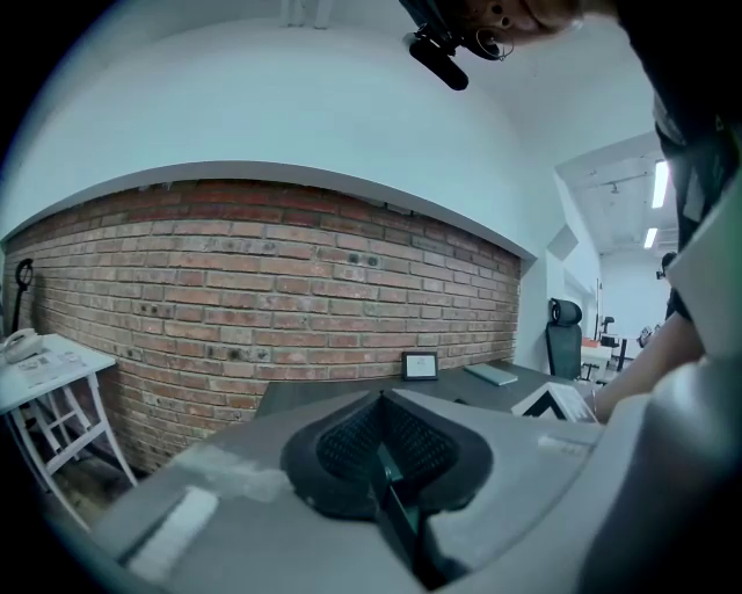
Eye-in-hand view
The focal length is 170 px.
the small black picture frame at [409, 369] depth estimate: 63 cm
